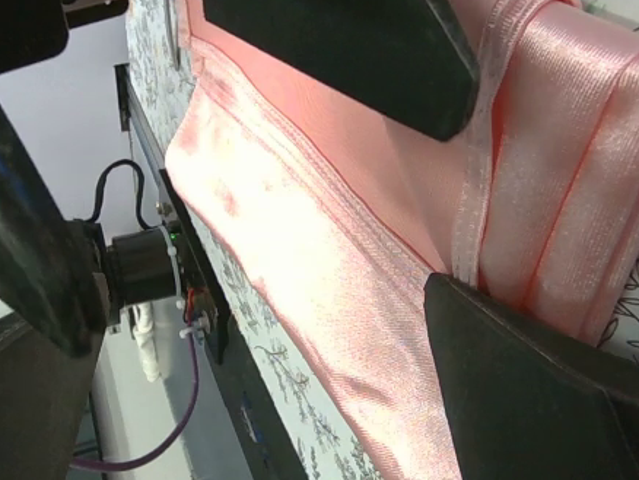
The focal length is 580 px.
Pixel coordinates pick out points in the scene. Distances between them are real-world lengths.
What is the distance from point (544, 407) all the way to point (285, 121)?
0.486 feet

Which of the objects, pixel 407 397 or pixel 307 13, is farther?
pixel 407 397

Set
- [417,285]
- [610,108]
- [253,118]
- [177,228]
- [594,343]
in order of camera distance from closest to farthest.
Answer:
[610,108], [594,343], [417,285], [253,118], [177,228]

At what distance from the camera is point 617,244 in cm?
10.0

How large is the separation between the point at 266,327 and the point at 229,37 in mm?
161

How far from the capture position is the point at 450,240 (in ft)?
0.45

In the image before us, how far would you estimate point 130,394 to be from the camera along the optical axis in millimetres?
2286

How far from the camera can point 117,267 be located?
454 mm

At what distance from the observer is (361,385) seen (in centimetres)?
18.9

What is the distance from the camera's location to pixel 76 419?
12.5 cm

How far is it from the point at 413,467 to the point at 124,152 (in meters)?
0.69

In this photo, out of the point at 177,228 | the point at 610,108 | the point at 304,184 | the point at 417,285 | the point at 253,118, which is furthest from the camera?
the point at 177,228

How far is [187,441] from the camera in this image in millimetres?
800

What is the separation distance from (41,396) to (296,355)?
0.616 feet

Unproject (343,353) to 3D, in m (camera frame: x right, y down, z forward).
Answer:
(0.008, 0.038, 0.195)

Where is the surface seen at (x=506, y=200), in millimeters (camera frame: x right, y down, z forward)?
(36, -8, 114)

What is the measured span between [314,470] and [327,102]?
7.75 inches

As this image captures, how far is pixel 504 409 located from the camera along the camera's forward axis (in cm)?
10.4

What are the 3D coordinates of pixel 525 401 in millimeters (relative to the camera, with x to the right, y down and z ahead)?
(33, 26, 96)

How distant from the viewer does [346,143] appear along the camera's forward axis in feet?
0.58

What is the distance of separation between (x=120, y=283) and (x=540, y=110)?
1.352 ft

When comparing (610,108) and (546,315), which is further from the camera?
(546,315)

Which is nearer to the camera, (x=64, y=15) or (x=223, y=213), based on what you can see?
(x=64, y=15)
